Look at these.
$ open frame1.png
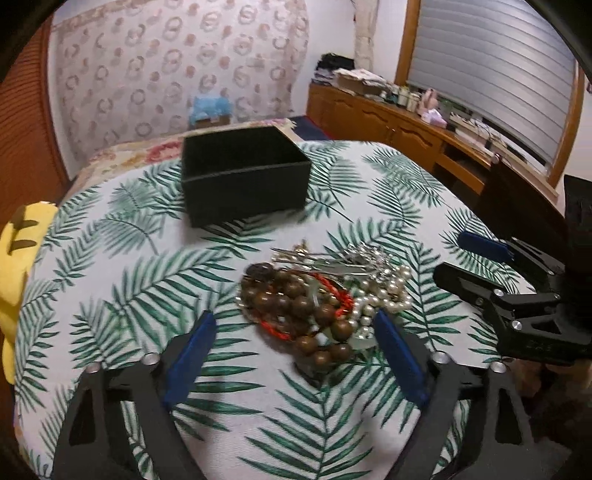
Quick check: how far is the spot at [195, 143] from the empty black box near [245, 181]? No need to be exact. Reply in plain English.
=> The distance separating the spot at [195, 143] and the empty black box near [245, 181] is roughly 13cm.
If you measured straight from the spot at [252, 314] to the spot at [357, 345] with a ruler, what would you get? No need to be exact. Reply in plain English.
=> The Euclidean distance from the spot at [252, 314] to the spot at [357, 345] measures 8cm.
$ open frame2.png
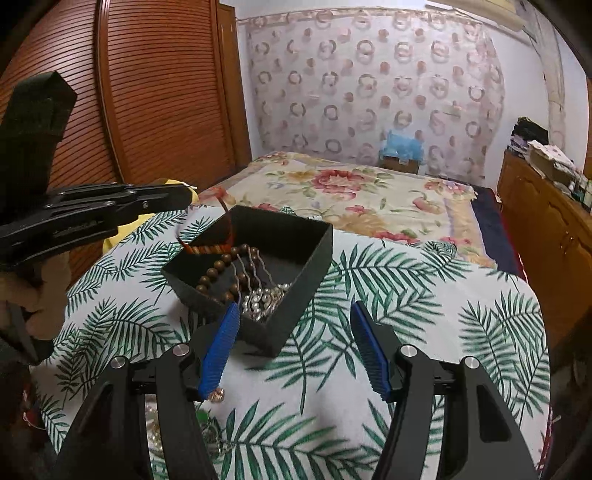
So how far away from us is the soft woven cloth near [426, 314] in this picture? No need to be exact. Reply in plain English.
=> From the lens, the soft woven cloth near [426, 314] is about 19cm away.
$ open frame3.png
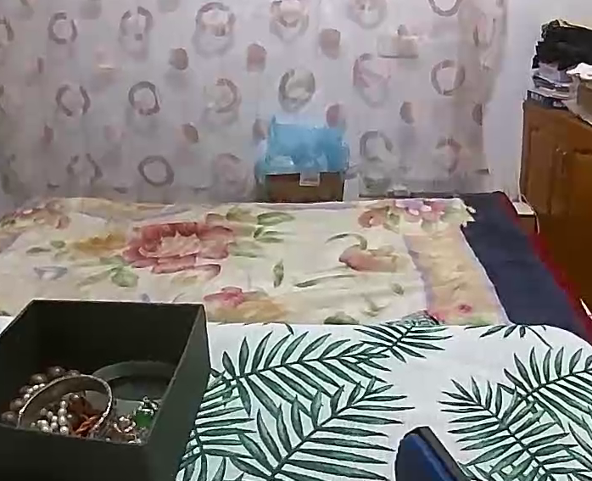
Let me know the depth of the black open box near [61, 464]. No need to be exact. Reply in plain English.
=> Looking through the camera, the black open box near [61, 464] is about 22cm away.
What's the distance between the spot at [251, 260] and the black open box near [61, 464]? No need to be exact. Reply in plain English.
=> A straight line from the spot at [251, 260] to the black open box near [61, 464] would be 97cm long.
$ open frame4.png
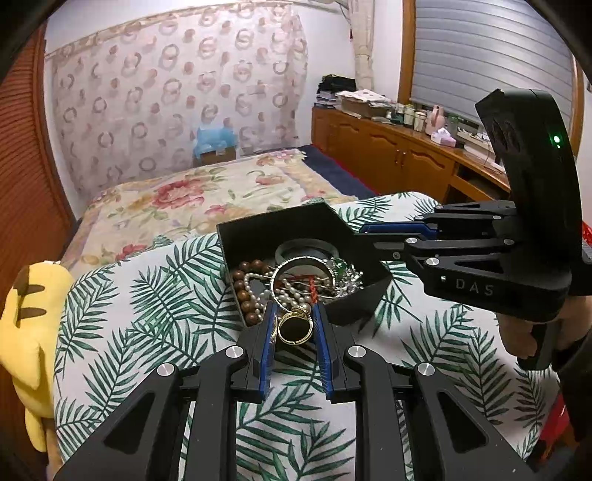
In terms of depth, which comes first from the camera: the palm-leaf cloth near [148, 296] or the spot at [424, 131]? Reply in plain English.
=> Of the two, the palm-leaf cloth near [148, 296] and the spot at [424, 131], the one nearest the camera is the palm-leaf cloth near [148, 296].
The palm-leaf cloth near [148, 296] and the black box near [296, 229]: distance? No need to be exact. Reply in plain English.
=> The real-world distance between the palm-leaf cloth near [148, 296] and the black box near [296, 229] is approximately 19cm.
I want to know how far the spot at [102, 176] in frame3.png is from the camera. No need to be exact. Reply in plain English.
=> Along the camera's viewing axis, the spot at [102, 176] in frame3.png is 218cm out.
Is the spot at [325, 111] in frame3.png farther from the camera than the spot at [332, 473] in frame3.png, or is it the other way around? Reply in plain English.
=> Looking at the spot at [325, 111] in frame3.png and the spot at [332, 473] in frame3.png, the one further back is the spot at [325, 111] in frame3.png.
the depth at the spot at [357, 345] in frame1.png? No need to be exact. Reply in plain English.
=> The camera is separated from the spot at [357, 345] in frame1.png by 14cm.
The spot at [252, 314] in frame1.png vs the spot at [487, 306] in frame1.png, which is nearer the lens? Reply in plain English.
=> Between the spot at [252, 314] in frame1.png and the spot at [487, 306] in frame1.png, the one closer to the camera is the spot at [487, 306] in frame1.png.
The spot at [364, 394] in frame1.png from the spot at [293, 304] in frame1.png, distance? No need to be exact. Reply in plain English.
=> The direct distance between the spot at [364, 394] in frame1.png and the spot at [293, 304] in frame1.png works out to 8cm.
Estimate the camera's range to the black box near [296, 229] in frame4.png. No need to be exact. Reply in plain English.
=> In camera coordinates, the black box near [296, 229] in frame4.png has a depth of 26cm.
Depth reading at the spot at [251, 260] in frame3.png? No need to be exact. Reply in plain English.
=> The spot at [251, 260] in frame3.png appears at a camera distance of 119cm.
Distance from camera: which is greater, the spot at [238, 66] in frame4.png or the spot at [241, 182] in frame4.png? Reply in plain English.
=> In terms of distance to the camera, between the spot at [238, 66] in frame4.png and the spot at [241, 182] in frame4.png the larger belongs to the spot at [238, 66] in frame4.png.
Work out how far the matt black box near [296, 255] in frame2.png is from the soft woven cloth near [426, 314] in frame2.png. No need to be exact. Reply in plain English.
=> The real-world distance between the matt black box near [296, 255] in frame2.png and the soft woven cloth near [426, 314] in frame2.png is approximately 16cm.
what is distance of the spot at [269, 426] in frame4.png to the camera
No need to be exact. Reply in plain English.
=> The spot at [269, 426] in frame4.png sits 14cm from the camera.
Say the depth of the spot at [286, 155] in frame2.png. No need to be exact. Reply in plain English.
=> Looking through the camera, the spot at [286, 155] in frame2.png is about 137cm away.
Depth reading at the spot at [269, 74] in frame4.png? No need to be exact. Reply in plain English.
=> The picture puts the spot at [269, 74] in frame4.png at a depth of 153cm.
